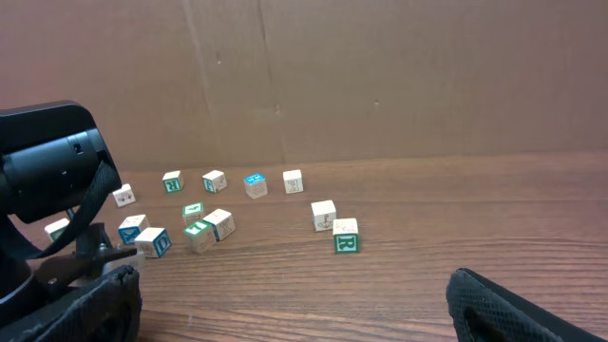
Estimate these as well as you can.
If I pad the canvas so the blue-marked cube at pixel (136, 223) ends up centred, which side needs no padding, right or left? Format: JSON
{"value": "right"}
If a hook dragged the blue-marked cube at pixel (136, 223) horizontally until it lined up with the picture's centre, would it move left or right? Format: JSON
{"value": "right"}
